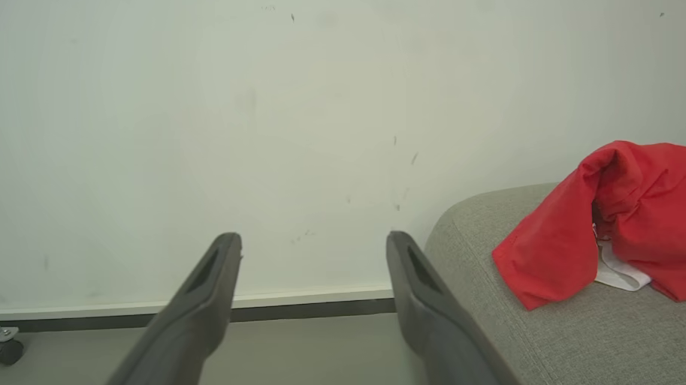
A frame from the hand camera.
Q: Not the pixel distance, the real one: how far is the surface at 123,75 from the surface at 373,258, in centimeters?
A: The vector from the surface at 123,75 to the surface at 373,258 has a length of 55.2 cm.
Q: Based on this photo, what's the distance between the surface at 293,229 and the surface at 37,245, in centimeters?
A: Straight-line distance, the surface at 293,229 to the surface at 37,245: 55.1 cm.
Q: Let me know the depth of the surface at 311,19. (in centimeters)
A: The surface at 311,19 sits 57.2 cm from the camera.
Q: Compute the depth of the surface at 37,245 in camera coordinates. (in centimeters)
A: In this image, the depth of the surface at 37,245 is roughly 70.9 cm.
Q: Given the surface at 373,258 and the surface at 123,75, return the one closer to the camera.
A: The surface at 373,258 and the surface at 123,75 differ in depth, and the closer of them is the surface at 123,75.
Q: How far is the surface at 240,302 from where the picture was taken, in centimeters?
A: In camera coordinates, the surface at 240,302 has a depth of 74.9 cm.
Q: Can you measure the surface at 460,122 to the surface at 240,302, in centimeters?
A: The actual distance between the surface at 460,122 and the surface at 240,302 is close to 56.3 cm.
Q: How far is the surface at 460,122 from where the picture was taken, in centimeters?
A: The surface at 460,122 appears at a camera distance of 62.9 cm.
